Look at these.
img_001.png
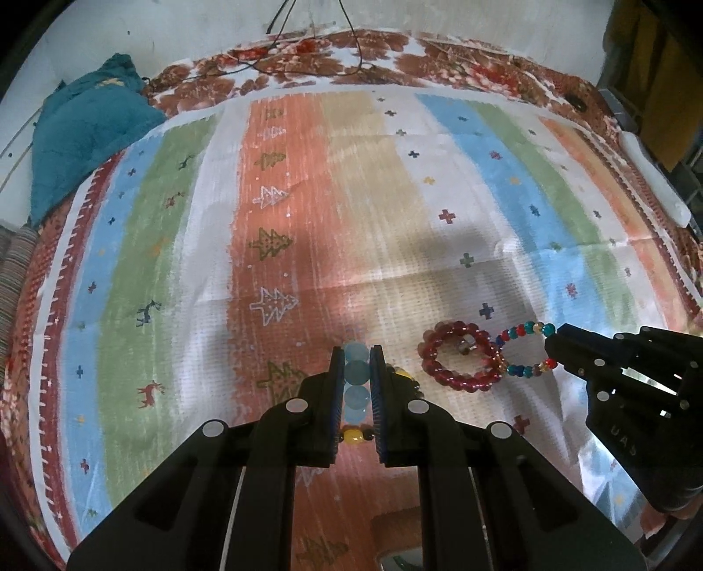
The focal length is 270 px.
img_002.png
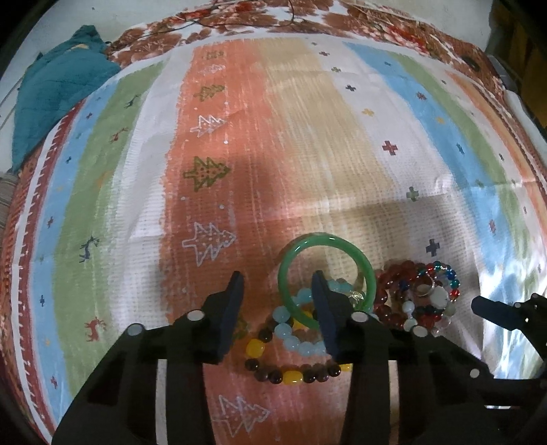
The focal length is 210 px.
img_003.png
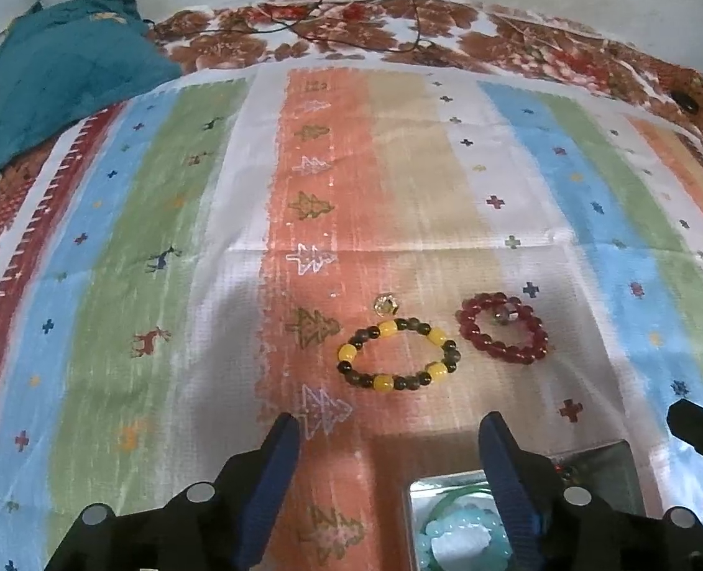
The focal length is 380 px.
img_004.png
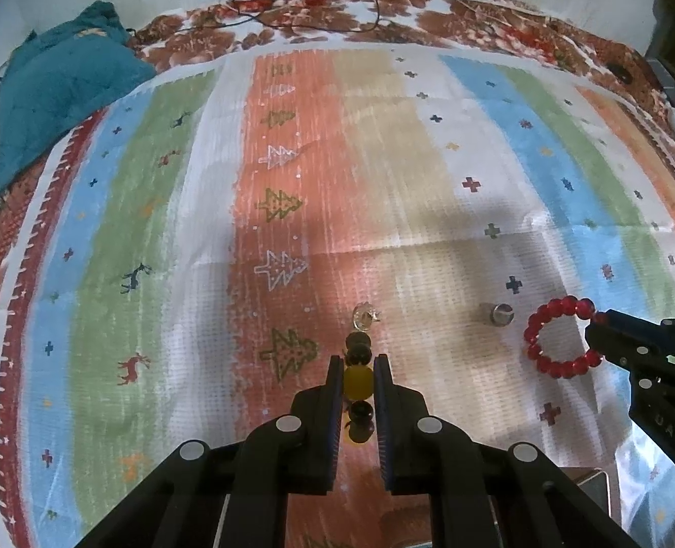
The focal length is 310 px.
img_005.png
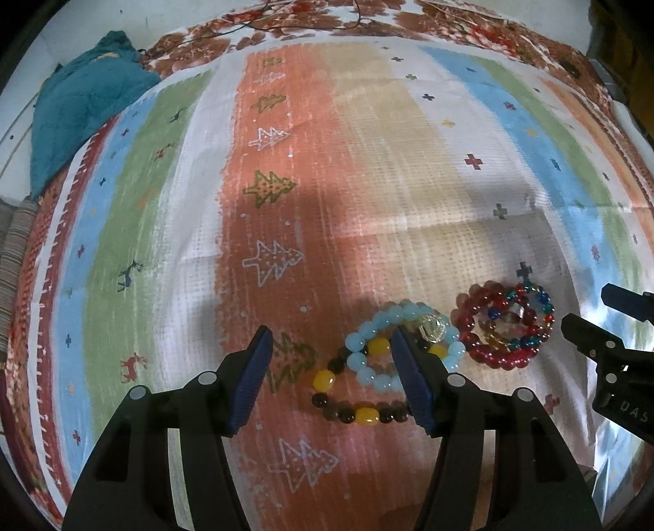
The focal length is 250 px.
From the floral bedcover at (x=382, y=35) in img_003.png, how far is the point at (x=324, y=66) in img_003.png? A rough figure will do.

around 7 inches

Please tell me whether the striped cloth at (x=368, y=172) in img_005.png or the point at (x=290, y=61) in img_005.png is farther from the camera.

the point at (x=290, y=61) in img_005.png

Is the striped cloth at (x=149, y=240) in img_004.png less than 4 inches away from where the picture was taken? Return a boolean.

false

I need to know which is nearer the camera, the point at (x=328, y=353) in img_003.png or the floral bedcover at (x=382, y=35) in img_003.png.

the point at (x=328, y=353) in img_003.png

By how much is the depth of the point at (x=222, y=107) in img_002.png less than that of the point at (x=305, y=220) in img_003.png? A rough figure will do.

6 inches

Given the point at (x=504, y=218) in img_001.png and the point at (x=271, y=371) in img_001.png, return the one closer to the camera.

the point at (x=271, y=371) in img_001.png

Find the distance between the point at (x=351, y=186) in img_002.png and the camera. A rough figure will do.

around 7 inches

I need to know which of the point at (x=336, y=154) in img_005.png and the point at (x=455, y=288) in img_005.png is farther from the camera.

the point at (x=336, y=154) in img_005.png

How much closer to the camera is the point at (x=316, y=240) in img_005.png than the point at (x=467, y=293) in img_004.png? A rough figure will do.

2 inches

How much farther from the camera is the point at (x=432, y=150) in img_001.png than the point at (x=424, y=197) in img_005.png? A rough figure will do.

6 inches

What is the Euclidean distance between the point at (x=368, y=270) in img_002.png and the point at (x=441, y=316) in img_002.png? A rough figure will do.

around 3 inches

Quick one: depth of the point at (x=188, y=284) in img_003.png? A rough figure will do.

around 12 inches

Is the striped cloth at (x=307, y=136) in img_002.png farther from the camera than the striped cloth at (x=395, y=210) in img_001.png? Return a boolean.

false

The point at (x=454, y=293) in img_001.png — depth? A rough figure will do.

around 9 inches

